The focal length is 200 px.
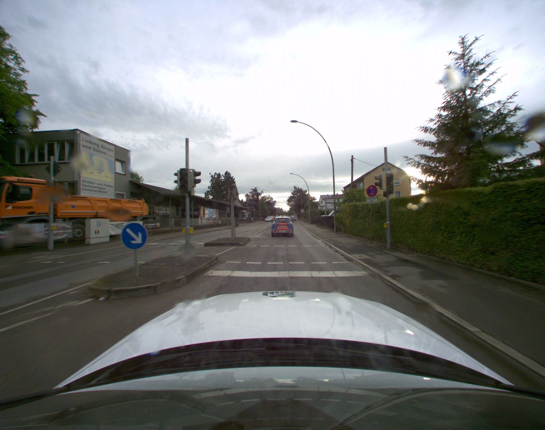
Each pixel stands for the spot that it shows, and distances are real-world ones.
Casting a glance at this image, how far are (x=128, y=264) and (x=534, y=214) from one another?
10360mm

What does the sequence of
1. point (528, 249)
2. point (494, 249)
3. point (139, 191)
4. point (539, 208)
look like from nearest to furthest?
point (539, 208) < point (528, 249) < point (494, 249) < point (139, 191)

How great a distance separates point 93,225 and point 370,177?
44141 mm

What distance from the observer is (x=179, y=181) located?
7146 mm

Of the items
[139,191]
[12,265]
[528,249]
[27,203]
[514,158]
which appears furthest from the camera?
[139,191]

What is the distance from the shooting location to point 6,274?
575 centimetres

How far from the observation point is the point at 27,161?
16.3 meters

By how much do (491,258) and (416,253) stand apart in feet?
8.59

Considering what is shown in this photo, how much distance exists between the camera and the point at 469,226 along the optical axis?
5136 millimetres

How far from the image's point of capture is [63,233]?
10.0 metres

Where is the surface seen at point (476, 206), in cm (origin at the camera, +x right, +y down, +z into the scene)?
(479, -16, 488)

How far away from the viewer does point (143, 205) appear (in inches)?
655

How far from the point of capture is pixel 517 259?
4.06 metres

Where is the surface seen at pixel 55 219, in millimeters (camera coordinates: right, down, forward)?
(-12228, 331, 11281)

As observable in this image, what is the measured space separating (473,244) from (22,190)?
1706 centimetres

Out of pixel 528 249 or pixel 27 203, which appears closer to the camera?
pixel 528 249

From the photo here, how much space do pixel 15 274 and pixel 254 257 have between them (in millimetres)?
6768

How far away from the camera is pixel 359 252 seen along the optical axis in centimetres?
794

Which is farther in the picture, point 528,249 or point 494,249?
point 494,249

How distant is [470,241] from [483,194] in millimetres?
1209

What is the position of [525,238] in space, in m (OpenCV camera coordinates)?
(4.79, 0.47, 3.92)

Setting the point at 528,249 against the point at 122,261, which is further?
the point at 122,261

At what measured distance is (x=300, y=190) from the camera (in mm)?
75083
